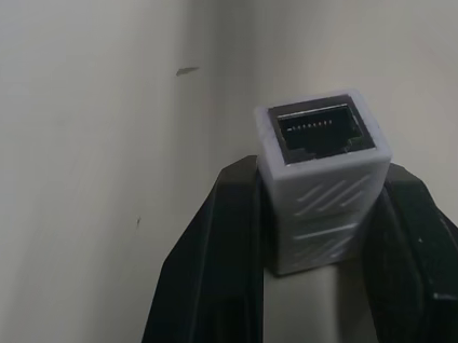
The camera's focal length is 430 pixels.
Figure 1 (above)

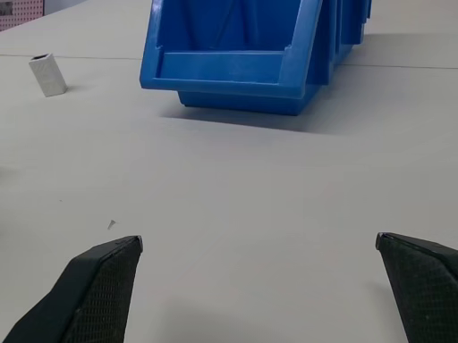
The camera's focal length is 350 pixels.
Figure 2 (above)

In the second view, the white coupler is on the left.
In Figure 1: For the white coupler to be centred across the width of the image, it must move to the left.
